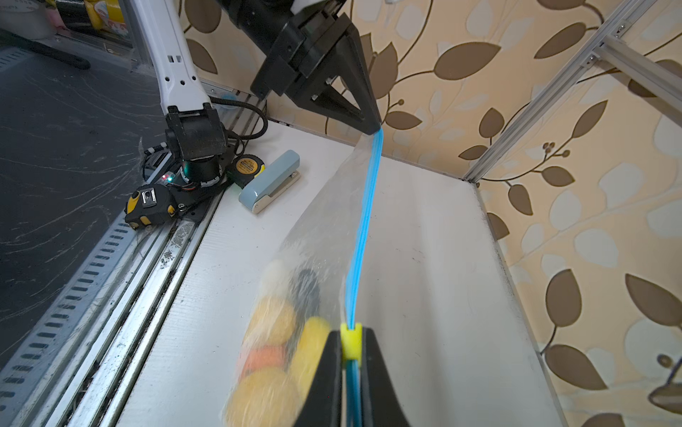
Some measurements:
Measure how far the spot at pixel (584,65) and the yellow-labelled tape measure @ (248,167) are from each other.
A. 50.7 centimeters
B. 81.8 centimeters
B
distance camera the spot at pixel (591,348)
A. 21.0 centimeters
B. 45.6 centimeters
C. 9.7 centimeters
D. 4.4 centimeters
B
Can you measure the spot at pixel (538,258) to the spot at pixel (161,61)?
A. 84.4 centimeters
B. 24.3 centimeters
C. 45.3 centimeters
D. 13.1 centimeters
A
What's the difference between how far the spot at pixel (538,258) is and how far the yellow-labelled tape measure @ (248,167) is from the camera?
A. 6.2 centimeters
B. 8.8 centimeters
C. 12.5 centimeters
B
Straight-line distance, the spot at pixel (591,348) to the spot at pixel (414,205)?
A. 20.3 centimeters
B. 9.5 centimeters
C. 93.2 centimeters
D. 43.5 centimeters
D
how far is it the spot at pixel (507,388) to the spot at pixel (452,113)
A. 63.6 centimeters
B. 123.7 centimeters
A
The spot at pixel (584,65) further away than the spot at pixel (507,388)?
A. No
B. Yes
B
